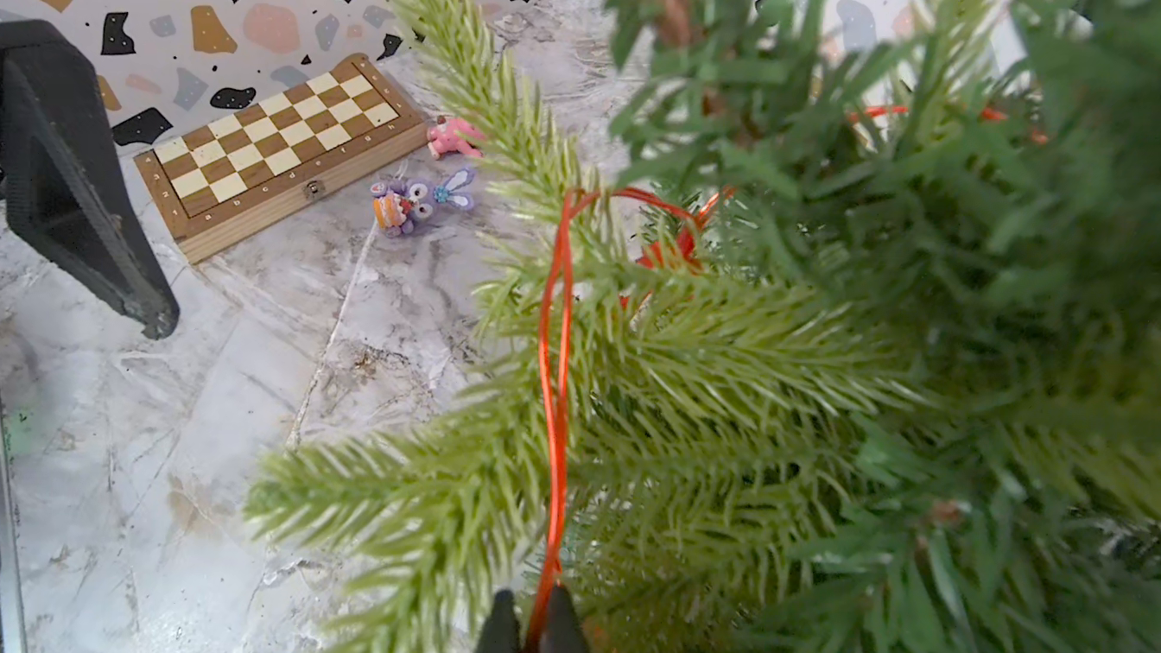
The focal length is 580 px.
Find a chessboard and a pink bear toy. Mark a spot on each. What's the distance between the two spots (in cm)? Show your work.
Chessboard: pixel (229, 178), depth: about 52.4 cm
Pink bear toy: pixel (448, 142), depth: about 57.2 cm
Difference in the image plane: about 19.5 cm
Depth difference = 57.2 - 52.4 = 4.8 cm
Total distance = sqrt(difference in the image plane^2 + depth difference^2) = sqrt(19.5^2 + 4.8^2) = 20.1 cm
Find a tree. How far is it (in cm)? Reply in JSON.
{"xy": [954, 419], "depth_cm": 9.8}
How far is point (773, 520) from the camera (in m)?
0.11
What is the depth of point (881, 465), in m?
0.10
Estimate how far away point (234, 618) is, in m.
0.36
